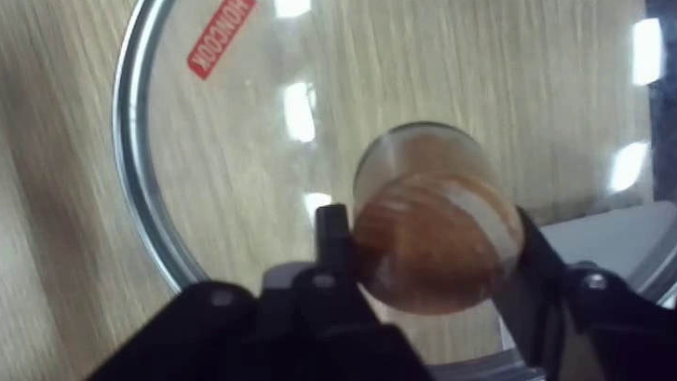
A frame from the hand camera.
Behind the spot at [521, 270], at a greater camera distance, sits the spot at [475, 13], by 5.1 inches.
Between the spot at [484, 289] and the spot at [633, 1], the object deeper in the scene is the spot at [633, 1].
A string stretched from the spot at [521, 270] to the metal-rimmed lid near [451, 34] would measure 6.1 inches.
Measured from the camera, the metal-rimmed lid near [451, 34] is 11.0 inches away.
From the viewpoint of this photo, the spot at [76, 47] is 10.4 inches away.
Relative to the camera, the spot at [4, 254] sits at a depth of 11.3 inches.
